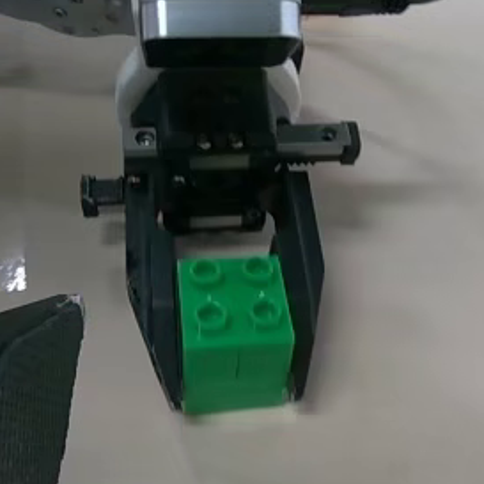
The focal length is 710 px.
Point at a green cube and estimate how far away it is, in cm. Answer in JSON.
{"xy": [238, 337], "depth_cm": 18.6}
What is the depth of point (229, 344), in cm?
18.5
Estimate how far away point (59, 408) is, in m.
0.09
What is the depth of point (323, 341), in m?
0.23
